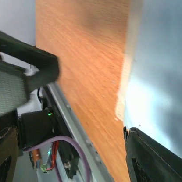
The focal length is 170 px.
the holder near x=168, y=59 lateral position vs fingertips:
right 5.5 centimeters
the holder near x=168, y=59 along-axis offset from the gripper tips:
2.2 centimeters
